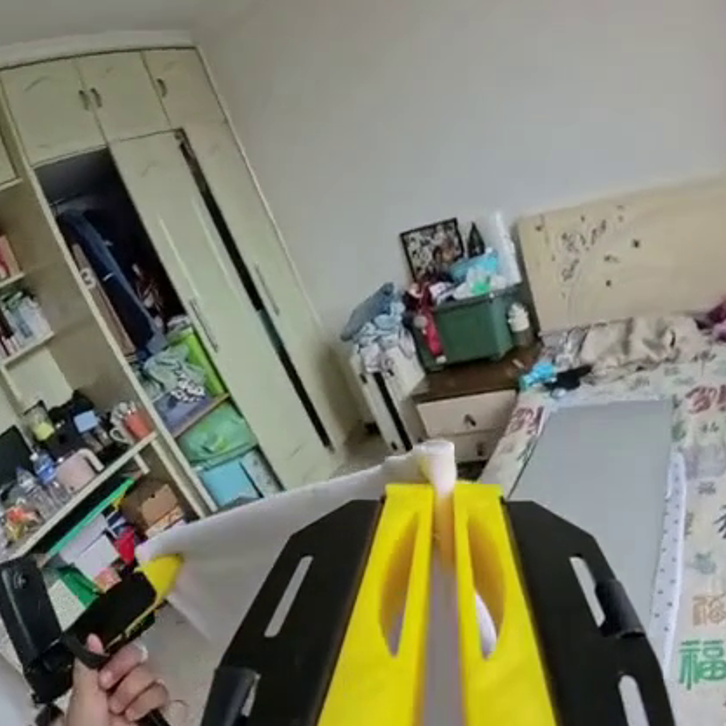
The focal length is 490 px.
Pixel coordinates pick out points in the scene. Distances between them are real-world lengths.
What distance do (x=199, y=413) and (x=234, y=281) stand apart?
2.707ft

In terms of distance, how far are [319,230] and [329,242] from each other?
0.107 m

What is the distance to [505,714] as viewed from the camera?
0.054m

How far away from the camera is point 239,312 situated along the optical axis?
2.932 m

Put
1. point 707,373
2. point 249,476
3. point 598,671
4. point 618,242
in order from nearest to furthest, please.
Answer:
point 598,671 < point 707,373 < point 618,242 < point 249,476

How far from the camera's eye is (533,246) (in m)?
2.413

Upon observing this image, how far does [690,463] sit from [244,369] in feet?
7.714

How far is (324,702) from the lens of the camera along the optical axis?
60 mm

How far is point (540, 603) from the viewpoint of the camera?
0.238 feet

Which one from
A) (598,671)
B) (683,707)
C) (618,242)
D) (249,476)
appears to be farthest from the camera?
(249,476)

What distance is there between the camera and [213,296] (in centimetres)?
281.8

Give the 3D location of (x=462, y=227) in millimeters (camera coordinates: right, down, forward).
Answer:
(508, -747, 2639)

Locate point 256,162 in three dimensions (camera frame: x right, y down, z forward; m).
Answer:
(-0.710, -1.327, 3.202)

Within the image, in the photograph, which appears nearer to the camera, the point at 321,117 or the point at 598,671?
the point at 598,671

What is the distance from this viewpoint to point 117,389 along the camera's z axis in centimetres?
238.2

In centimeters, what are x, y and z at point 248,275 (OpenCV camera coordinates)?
(-69.9, -54.2, 303.9)

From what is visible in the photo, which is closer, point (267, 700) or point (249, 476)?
point (267, 700)

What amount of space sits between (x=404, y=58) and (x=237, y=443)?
7.499 ft

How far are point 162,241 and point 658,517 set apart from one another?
2646 millimetres

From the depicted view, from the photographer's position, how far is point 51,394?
2533 millimetres

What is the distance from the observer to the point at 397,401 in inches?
101.21

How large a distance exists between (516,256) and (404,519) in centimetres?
258.9
